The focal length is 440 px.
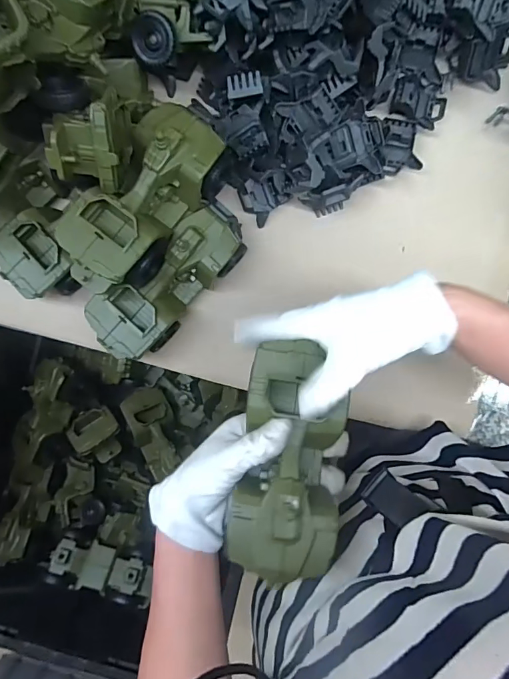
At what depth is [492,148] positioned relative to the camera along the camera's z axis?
0.50 meters

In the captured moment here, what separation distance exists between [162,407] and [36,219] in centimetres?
39.7

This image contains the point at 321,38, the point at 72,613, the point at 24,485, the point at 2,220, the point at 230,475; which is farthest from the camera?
the point at 24,485

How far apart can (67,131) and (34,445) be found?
511 millimetres

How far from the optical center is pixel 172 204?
444mm

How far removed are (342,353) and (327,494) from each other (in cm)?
12.2

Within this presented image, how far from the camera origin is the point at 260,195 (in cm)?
48.5

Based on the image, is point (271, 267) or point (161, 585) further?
point (271, 267)

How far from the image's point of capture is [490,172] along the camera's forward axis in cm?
49.8

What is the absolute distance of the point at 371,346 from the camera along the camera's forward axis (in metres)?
0.31

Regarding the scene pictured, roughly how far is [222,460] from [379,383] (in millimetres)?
234

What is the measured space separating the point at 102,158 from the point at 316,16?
0.23 meters

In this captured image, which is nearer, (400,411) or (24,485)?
(400,411)

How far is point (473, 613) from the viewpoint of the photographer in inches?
8.12

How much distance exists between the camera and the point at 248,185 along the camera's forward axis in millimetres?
482

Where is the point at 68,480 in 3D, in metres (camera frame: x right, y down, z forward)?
(-0.331, 0.252, 0.775)

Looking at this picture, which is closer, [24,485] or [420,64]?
[420,64]

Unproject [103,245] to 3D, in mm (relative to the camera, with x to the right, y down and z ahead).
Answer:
(-134, -83, 391)

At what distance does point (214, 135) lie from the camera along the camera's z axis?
40.7cm

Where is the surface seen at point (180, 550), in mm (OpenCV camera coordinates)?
(-61, 173, 357)

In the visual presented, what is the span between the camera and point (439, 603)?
0.23 meters

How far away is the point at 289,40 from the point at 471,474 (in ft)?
1.42

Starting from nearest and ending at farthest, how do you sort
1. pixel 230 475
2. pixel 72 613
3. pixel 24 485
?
1. pixel 230 475
2. pixel 72 613
3. pixel 24 485
